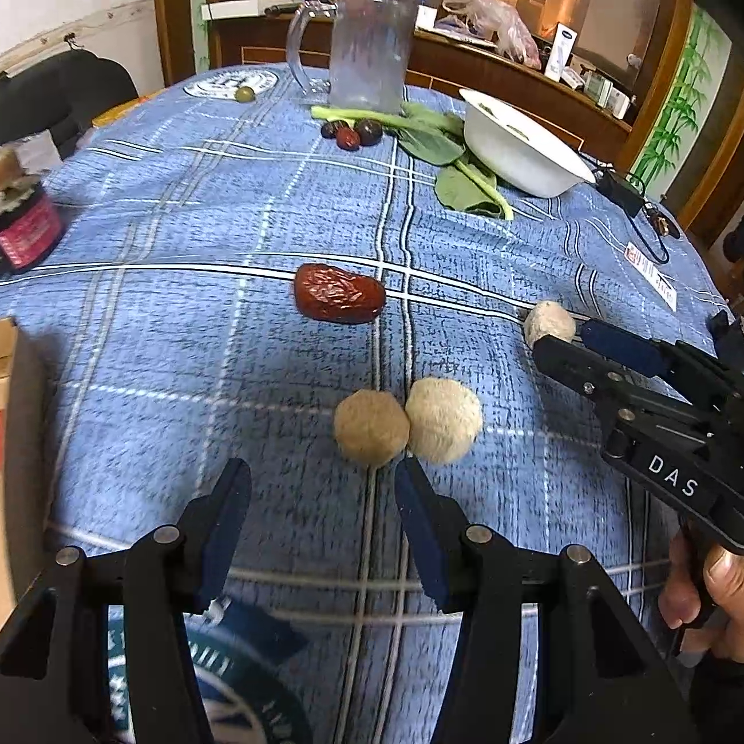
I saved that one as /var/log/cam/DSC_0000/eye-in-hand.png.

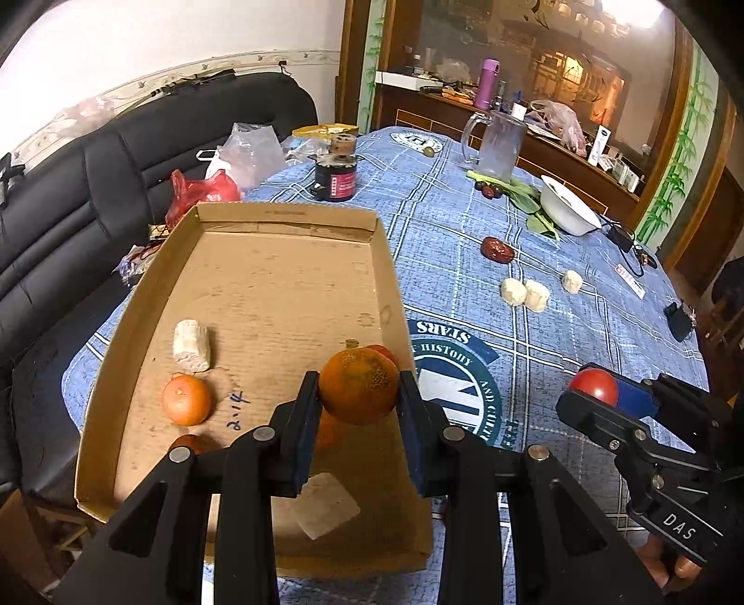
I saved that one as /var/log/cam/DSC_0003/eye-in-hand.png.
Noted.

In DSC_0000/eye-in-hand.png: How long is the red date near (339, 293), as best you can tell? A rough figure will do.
approximately 4 cm
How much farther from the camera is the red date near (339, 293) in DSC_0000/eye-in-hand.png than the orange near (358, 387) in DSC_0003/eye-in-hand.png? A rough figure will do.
5 cm
